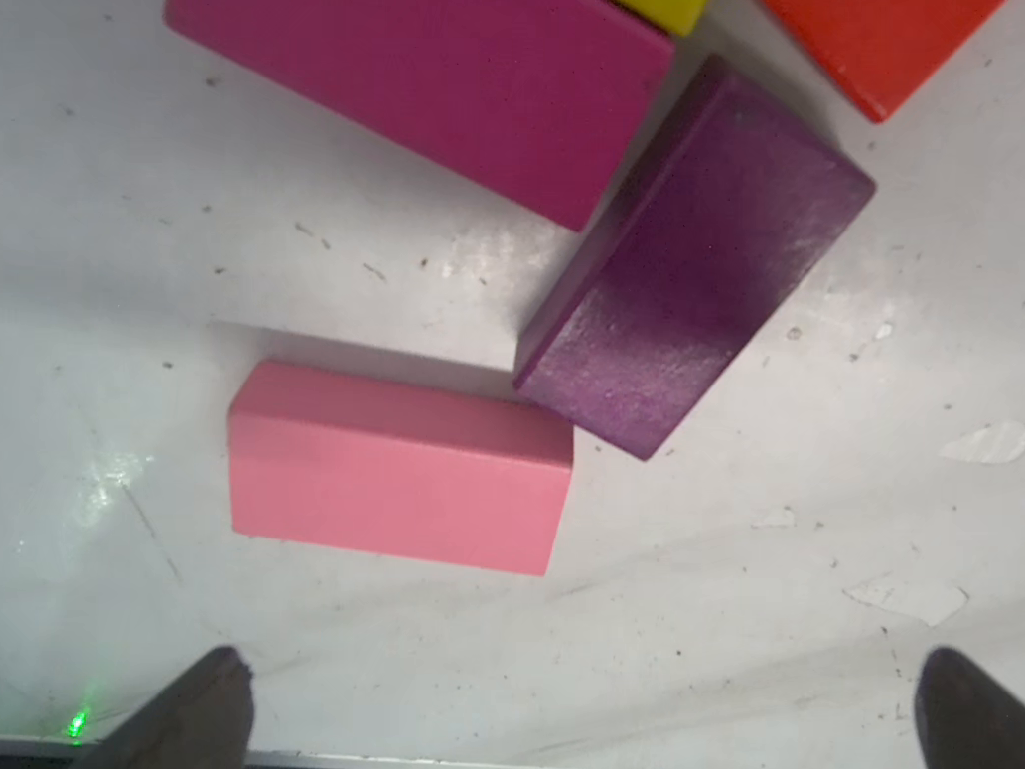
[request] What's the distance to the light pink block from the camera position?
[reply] 11.9 cm
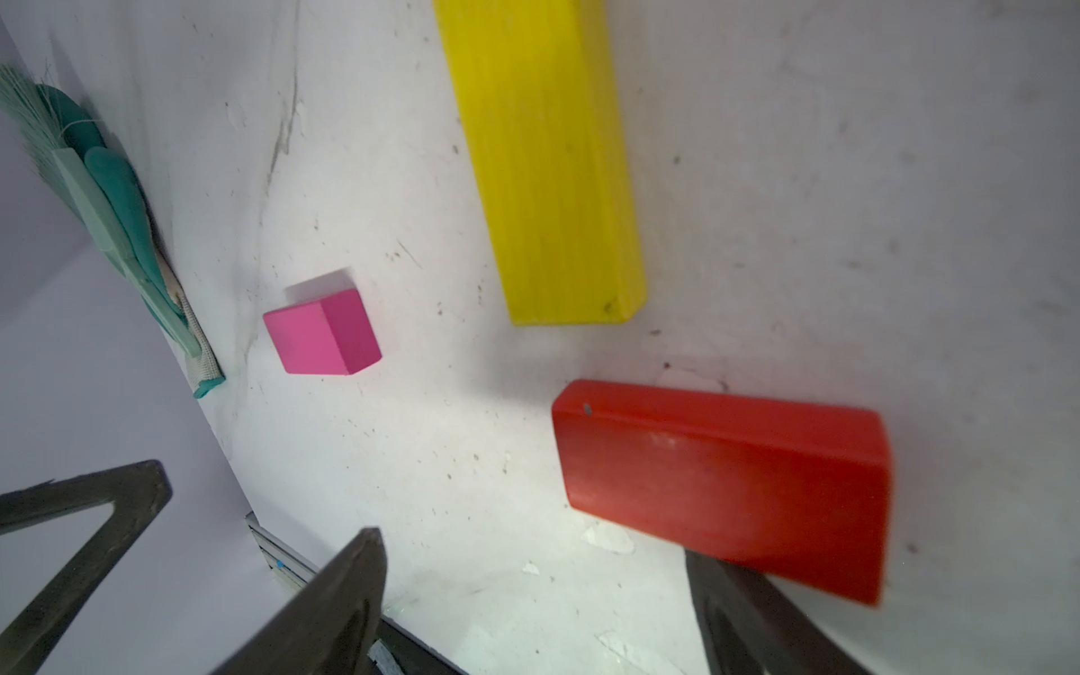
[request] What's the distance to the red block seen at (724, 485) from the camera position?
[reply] 7.1 cm
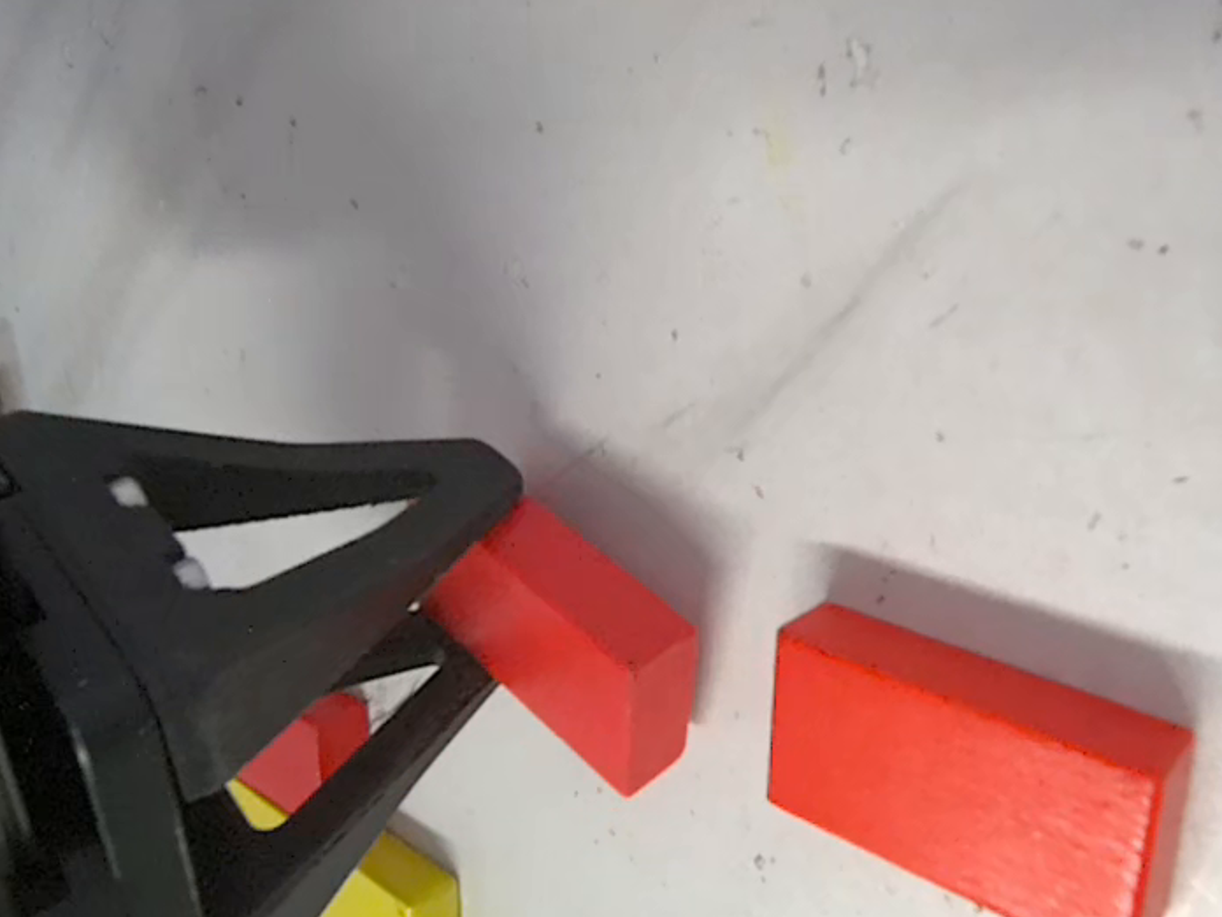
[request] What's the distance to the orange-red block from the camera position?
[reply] 16.0 cm
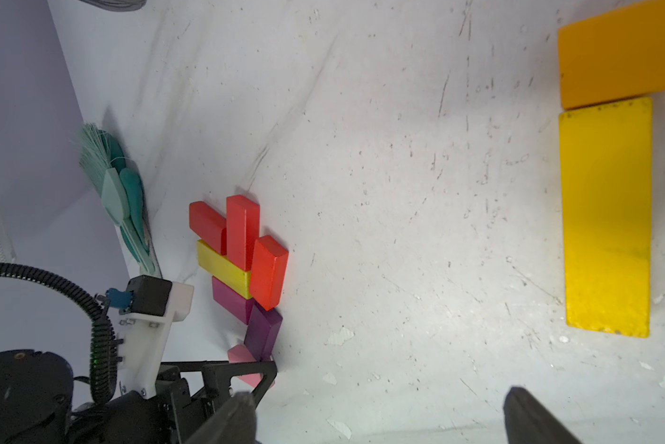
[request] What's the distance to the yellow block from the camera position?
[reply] 13.0 cm
